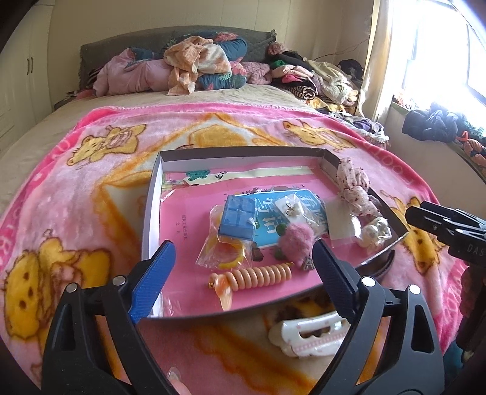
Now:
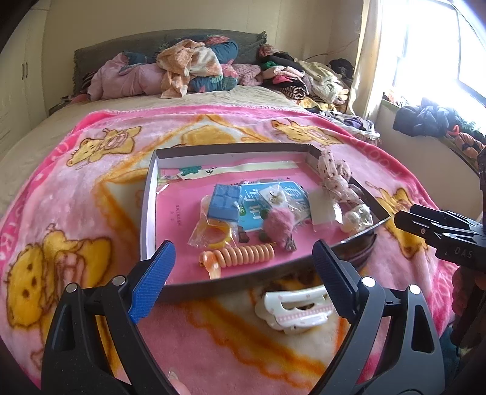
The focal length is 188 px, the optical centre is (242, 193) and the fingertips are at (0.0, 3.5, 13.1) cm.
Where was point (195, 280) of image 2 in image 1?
[204, 309]
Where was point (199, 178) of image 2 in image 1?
[208, 184]
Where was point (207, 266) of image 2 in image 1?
[218, 292]
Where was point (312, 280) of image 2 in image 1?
[329, 302]
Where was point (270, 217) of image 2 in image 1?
[288, 235]
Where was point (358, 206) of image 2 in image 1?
[376, 219]
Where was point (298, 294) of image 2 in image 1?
[316, 321]
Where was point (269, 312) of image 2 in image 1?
[286, 342]
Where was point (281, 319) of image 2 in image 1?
[297, 349]
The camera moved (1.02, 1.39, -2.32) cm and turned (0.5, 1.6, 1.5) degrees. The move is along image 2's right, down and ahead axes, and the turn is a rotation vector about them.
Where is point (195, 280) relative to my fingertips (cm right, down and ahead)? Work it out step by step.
Match in image 1: (204, 309)
Lens distortion: too large to triangulate
Depth ≈ 15.5 cm
Right of the camera ≈ -4.3 cm
Down from the camera ≈ 8.0 cm
From the fingertips = (right, down, depth) − fingertips = (-4.3, 8.0, 15.5) − (0.0, 3.5, 13.1) = (-4.3, 4.5, 2.4) cm
Between the fingers? no
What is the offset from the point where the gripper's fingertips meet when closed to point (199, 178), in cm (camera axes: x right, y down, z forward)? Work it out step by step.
Match in image 1: (208, 184)
Lens distortion: small
Corrected for the turn = (208, 184) rotated by (-0.5, -1.6, -1.5) degrees = (202, 187)
Shift in y = 187 − 178 = 9 px, too small to triangulate
Depth ≈ 28.3 cm
Right of the camera = (x − centre x) × depth / focal length = (199 − 242) × 28.3 / 188 = -6.5 cm
Down from the camera = (y − centre y) × depth / focal length = (178 − 193) × 28.3 / 188 = -2.3 cm
From the fingertips = (right, down, depth) − fingertips = (-6.5, -2.3, 28.3) − (0.0, 3.5, 13.1) = (-6.5, -5.8, 15.2) cm
Between the fingers? no
